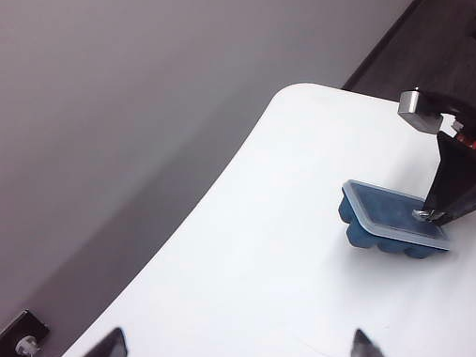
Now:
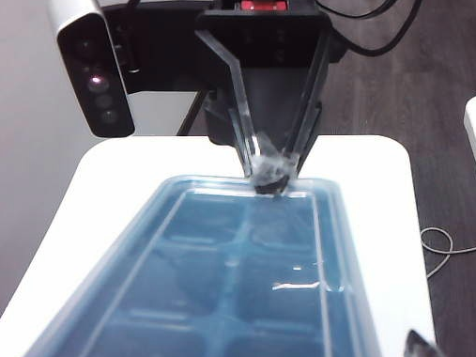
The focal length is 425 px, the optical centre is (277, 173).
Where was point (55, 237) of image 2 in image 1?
[244, 158]
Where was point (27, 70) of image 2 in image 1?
[236, 4]
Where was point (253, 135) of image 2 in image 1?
moved
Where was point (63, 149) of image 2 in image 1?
[244, 83]
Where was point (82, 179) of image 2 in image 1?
[273, 114]
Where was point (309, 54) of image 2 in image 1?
moved
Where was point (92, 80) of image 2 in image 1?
moved
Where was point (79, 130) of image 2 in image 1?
[260, 69]
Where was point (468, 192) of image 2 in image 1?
out of view
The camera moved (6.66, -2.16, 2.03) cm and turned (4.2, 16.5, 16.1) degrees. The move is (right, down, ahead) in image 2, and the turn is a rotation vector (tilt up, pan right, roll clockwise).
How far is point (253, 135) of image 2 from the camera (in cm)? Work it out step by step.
In image 1: it moved, so can't triangulate
Estimated depth ≈ 17.1 cm
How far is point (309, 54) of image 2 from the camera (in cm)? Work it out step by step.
In image 1: it moved, so can't triangulate
Estimated depth ≈ 19.4 cm
